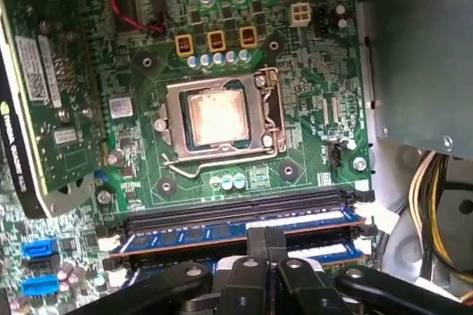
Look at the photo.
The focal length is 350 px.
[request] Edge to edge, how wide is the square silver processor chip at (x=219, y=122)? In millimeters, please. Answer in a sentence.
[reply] Measured across, the square silver processor chip at (x=219, y=122) comes to 32 mm.
